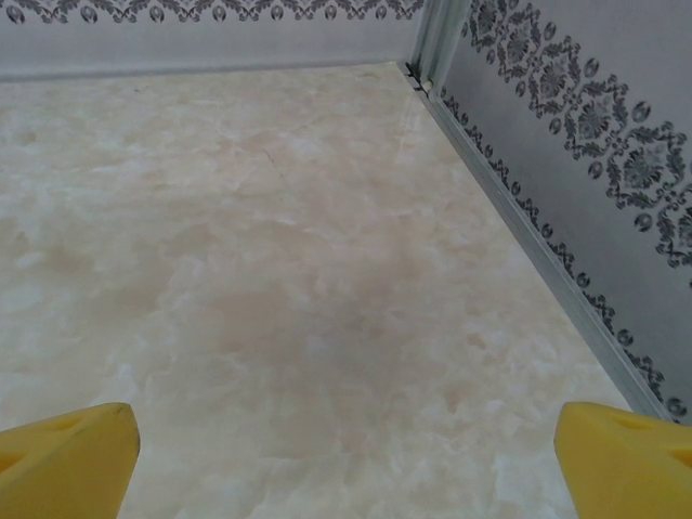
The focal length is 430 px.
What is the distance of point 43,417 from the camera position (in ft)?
0.742

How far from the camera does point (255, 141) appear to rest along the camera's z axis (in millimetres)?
384

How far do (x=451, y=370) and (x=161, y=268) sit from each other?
206mm

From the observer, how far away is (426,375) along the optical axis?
0.270m

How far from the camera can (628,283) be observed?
1.111 feet

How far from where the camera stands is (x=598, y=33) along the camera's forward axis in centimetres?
33.0

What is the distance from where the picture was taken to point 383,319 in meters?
0.291

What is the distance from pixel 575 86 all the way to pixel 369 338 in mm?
278

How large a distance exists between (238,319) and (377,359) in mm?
93

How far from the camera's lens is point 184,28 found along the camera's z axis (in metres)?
0.435

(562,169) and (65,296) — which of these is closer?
(65,296)

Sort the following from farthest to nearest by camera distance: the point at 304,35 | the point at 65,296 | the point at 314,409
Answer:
1. the point at 304,35
2. the point at 65,296
3. the point at 314,409

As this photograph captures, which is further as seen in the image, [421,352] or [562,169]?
[562,169]

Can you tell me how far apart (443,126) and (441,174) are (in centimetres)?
10.1

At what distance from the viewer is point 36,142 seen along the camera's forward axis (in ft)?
1.143

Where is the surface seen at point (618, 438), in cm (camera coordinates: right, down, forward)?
(4.8, 3.2, 7.4)

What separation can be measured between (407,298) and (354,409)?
0.293 feet

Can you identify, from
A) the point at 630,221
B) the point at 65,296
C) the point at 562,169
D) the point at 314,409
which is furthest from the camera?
the point at 562,169

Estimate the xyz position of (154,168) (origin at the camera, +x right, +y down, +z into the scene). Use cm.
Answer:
(-15.7, -7.5, 34.8)

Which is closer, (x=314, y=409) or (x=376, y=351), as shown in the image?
(x=314, y=409)

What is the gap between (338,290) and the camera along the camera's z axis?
300 millimetres

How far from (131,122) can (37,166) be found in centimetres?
8.4

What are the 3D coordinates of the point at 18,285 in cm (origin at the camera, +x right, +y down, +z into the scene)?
(-21.0, 1.7, 27.0)
